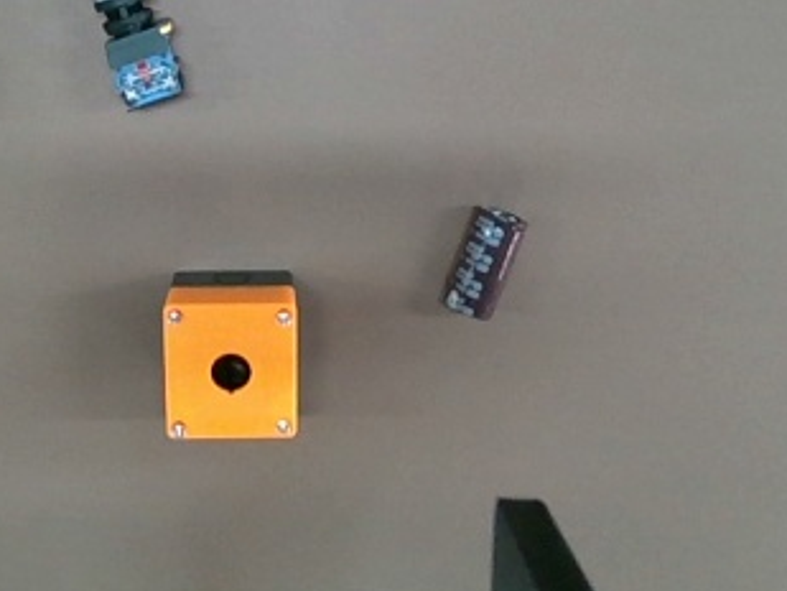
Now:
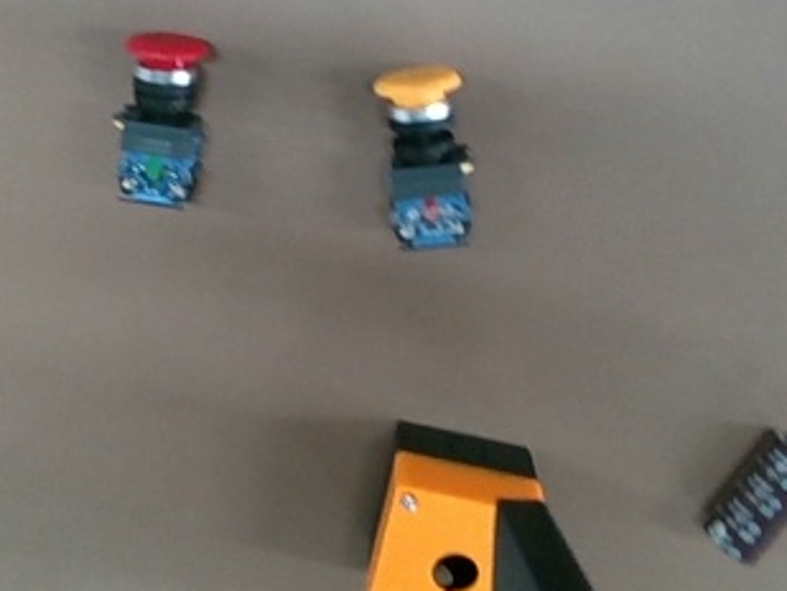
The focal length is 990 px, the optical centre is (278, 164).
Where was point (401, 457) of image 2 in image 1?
[172, 291]
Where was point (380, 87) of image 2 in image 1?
out of view
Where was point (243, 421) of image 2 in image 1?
[42, 304]
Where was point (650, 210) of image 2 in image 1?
[330, 40]
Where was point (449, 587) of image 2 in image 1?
[229, 386]
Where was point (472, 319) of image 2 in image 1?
[211, 167]
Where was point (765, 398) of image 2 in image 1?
[468, 180]
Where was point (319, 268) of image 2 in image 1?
[74, 151]
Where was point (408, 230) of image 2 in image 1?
[131, 93]
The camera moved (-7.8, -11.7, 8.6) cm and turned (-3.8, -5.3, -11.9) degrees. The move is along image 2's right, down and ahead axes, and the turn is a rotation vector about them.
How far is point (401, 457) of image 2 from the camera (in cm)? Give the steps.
In image 1: (172, 291)
Lens distortion: small
With the camera's turn undone = (172, 291) rotated by (3.8, 5.3, 11.9) degrees = (247, 210)
Parallax in y = 210 − 457 = -247 px
Pixels from centre = 210 − 164 = 46 px
Depth = (focal length × move down − pixels from centre × move ahead) / parallax = (990 × (-11.7) − 46 × 8.6) / (-247) = (-11583 − 395.6) / (-247) = -11978.6 / (-247) = 48.5 cm
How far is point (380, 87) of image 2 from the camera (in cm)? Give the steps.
In image 1: out of view, so can't triangulate
Depth by eye ≈ 44.7 cm
